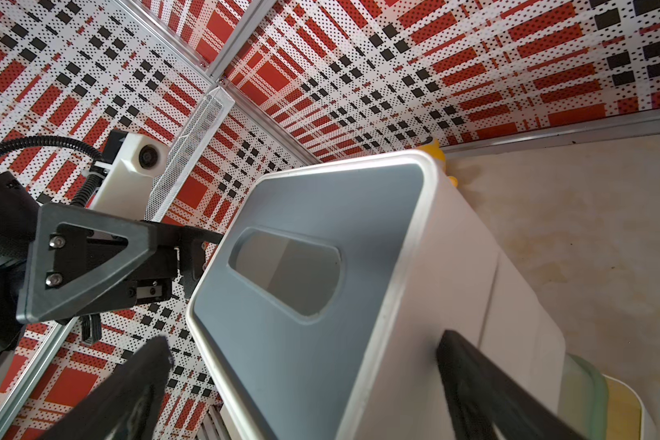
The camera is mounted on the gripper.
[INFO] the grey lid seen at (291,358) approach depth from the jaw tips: 0.01 meters.
